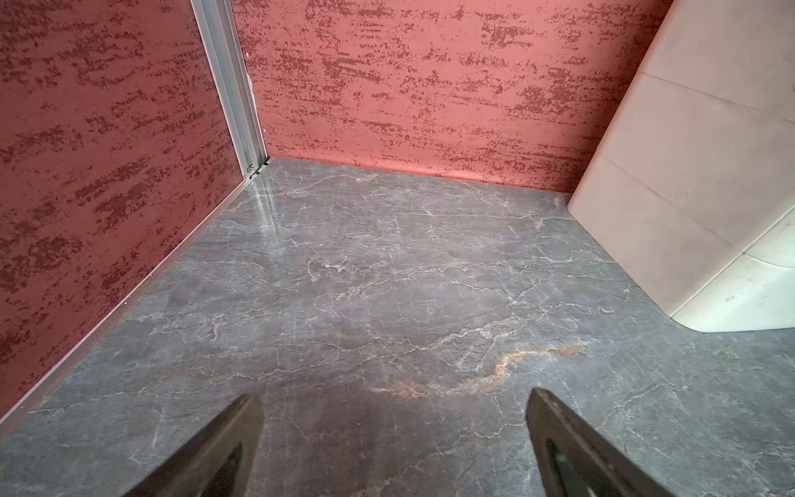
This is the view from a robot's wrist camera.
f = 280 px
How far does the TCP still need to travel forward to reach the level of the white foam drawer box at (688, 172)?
About 17.6 cm

